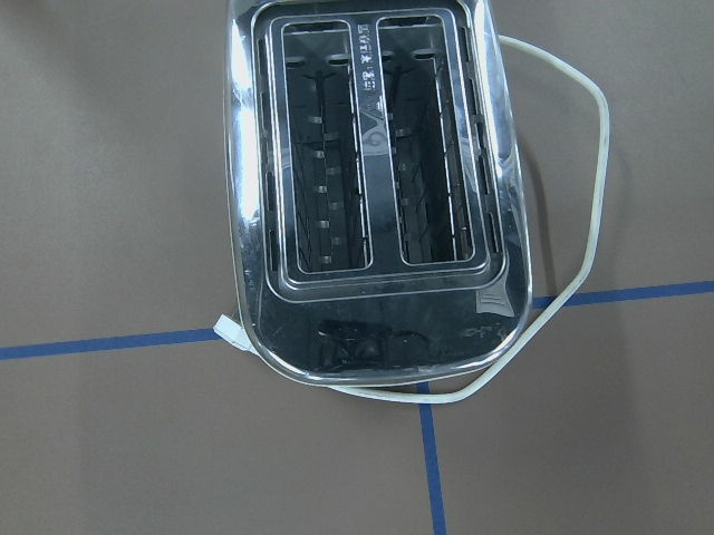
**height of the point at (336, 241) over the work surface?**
3.7 in

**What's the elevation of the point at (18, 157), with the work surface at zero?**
0.0 in

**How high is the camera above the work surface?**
17.4 in

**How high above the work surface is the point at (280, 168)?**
7.2 in

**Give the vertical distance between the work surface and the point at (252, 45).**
7.2 in

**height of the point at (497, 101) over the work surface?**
7.2 in

